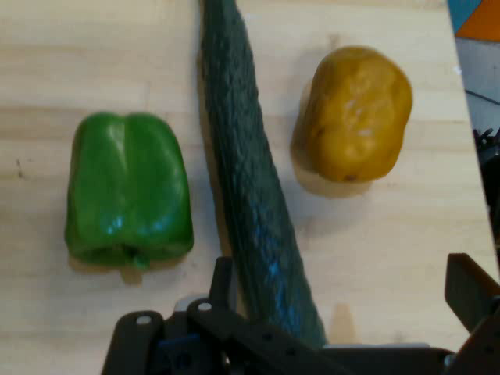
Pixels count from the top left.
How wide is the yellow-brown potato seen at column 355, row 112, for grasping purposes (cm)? I'd put it at 6.2 cm.
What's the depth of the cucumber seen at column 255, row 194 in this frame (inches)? The cucumber seen at column 255, row 194 sits about 10.3 in away.
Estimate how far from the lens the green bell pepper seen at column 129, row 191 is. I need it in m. Maybe 0.236 m.
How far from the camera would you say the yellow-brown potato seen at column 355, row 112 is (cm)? About 27.2 cm.
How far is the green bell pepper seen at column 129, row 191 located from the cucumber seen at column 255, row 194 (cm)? Around 6.8 cm, point to point.
